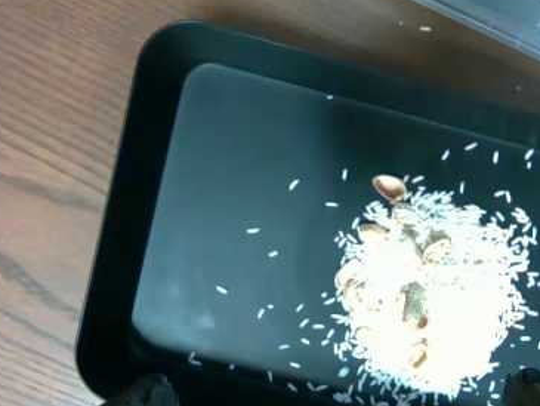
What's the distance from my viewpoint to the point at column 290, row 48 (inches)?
9.2 in.
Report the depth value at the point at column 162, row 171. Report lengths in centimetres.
It's about 27.1 cm away.
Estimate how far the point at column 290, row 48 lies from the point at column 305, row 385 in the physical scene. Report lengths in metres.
Best guess: 0.182 m.
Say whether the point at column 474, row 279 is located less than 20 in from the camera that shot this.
Yes
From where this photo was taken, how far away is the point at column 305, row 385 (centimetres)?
The depth is 27.0 cm.
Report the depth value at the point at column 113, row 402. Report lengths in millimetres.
I'd say 81 mm.
